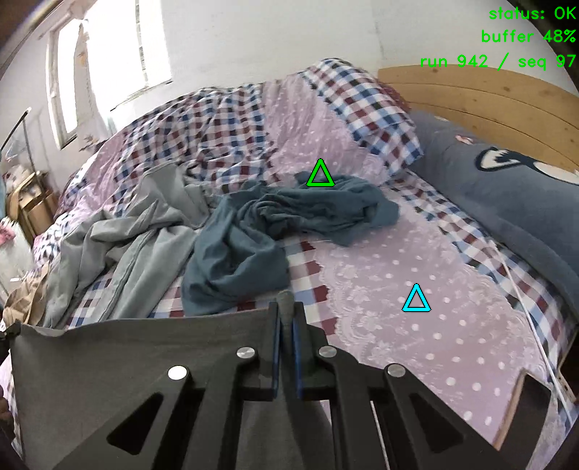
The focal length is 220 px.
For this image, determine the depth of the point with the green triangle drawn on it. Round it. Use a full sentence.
The distance between the lens and the point with the green triangle drawn on it is 51 centimetres.
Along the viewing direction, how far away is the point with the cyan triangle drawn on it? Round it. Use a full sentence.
In camera coordinates, the point with the cyan triangle drawn on it has a depth of 24 centimetres.
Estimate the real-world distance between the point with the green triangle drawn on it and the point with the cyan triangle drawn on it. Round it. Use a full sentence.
Measured point to point, the point with the green triangle drawn on it and the point with the cyan triangle drawn on it are 38 centimetres apart.
